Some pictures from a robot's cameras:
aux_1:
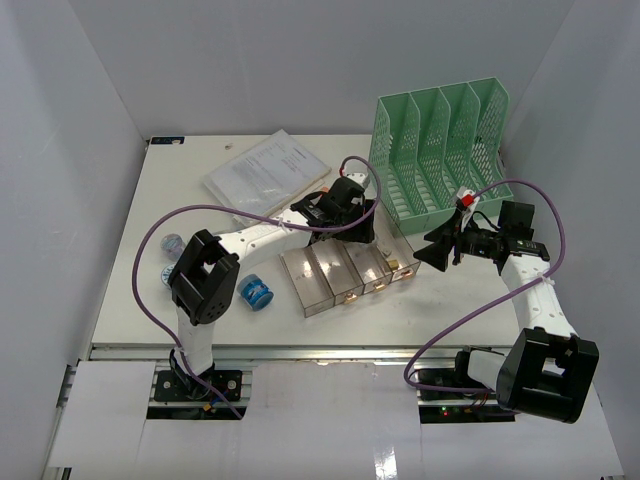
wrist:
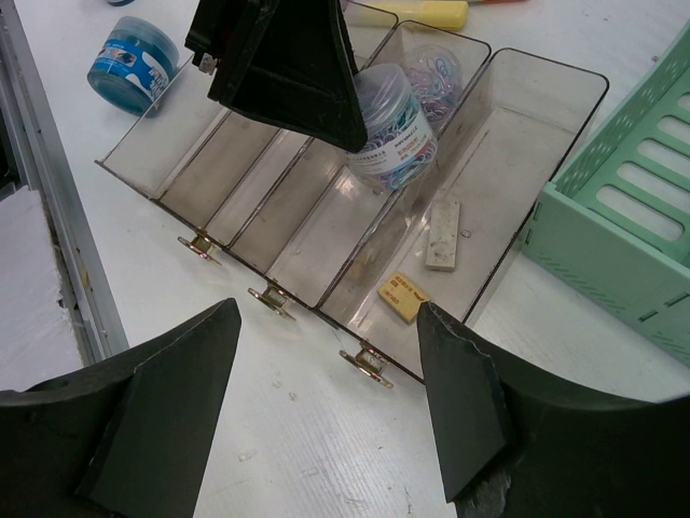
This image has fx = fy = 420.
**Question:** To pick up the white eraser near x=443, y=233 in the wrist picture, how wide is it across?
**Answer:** Around 0.8 in.

